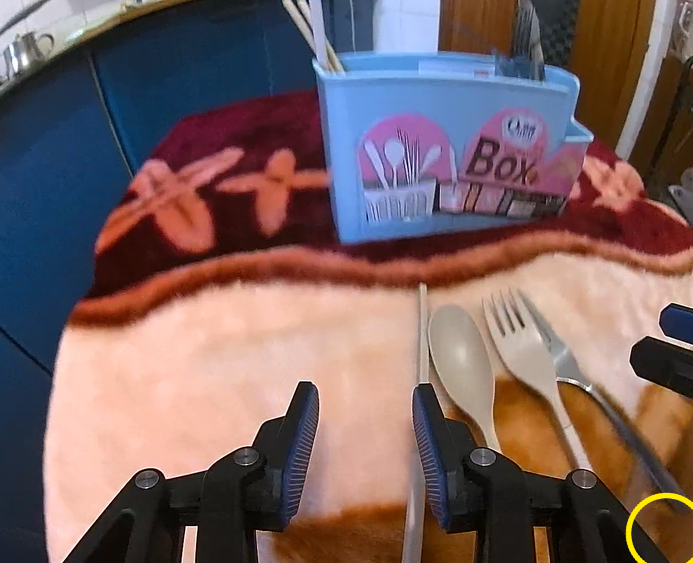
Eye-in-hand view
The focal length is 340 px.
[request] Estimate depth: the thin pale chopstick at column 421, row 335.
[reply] ~16.0 cm
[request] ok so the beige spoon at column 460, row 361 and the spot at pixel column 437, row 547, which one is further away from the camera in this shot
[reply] the beige spoon at column 460, row 361
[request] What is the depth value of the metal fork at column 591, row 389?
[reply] ~13.4 cm
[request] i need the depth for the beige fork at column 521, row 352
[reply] ~15.0 cm
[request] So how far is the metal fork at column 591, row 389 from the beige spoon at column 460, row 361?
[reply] ~7.5 cm
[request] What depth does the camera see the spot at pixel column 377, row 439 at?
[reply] ~13.4 cm
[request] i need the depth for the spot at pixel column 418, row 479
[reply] ~12.1 cm
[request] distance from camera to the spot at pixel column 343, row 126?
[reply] ~16.1 cm
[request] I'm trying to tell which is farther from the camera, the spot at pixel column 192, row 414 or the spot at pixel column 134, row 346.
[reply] the spot at pixel column 134, row 346
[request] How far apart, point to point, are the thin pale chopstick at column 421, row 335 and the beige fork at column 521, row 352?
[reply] ~5.2 cm
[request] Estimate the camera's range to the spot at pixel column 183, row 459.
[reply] ~13.0 cm
